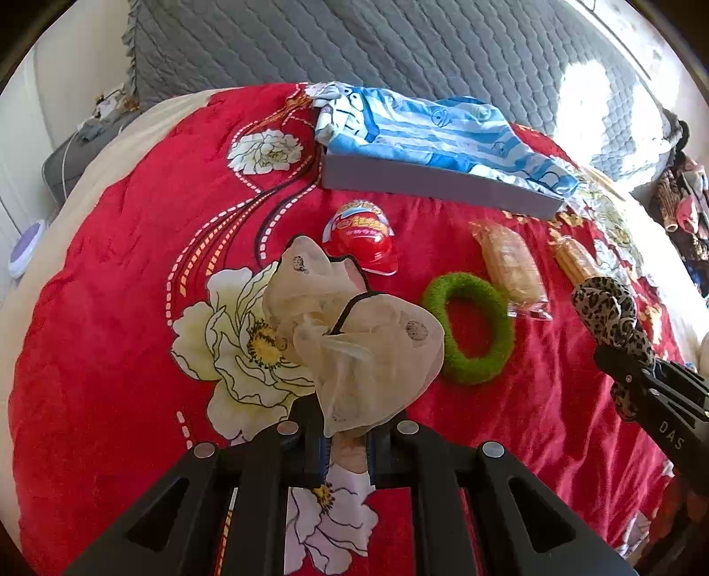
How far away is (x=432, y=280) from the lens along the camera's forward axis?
202mm

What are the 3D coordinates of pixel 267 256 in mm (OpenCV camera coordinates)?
(-67, -25, 205)

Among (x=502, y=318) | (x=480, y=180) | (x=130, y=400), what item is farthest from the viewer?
(x=480, y=180)

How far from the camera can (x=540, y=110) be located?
49.2cm

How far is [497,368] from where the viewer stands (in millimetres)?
163

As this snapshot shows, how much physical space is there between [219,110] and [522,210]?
18.74 inches

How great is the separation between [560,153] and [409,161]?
1.670 feet

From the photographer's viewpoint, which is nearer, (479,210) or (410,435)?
(410,435)

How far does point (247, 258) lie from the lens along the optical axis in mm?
201

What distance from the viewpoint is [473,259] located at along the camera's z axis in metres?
0.23

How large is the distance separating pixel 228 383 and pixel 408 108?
17.91 inches

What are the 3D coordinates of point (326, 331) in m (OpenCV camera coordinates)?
(-0.009, 0.014, 0.090)

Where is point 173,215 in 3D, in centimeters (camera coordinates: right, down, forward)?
(-17.1, -7.1, 21.4)

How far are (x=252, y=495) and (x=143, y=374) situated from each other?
14.8cm

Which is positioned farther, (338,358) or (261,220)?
(261,220)

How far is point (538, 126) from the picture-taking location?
53.8 cm

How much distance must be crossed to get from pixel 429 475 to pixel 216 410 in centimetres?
13.3

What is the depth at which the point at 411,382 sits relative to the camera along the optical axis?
0.08 meters

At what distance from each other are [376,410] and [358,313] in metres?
0.03

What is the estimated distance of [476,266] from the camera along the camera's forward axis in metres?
0.23

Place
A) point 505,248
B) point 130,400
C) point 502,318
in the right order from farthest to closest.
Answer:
point 505,248 > point 502,318 > point 130,400

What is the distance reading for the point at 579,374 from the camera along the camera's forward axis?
0.17 meters

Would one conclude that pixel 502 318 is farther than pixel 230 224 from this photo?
No
